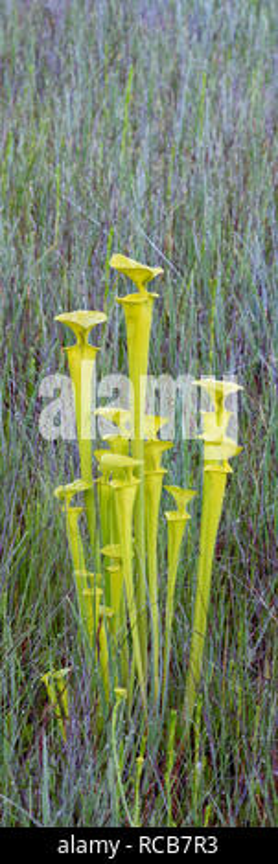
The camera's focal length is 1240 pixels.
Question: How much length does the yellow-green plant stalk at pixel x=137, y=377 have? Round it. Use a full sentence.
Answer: In real life, the yellow-green plant stalk at pixel x=137, y=377 is about 0.5 m long.

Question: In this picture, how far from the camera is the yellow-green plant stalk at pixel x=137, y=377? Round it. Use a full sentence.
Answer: The yellow-green plant stalk at pixel x=137, y=377 has a depth from the camera of 1.7 m.

